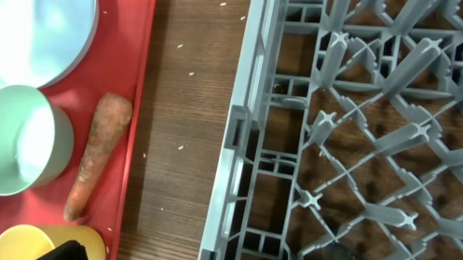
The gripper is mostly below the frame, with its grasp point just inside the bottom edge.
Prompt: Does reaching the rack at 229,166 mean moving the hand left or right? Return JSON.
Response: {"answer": "right"}

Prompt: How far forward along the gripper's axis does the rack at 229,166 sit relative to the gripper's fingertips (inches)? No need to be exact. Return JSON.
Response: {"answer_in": 4}

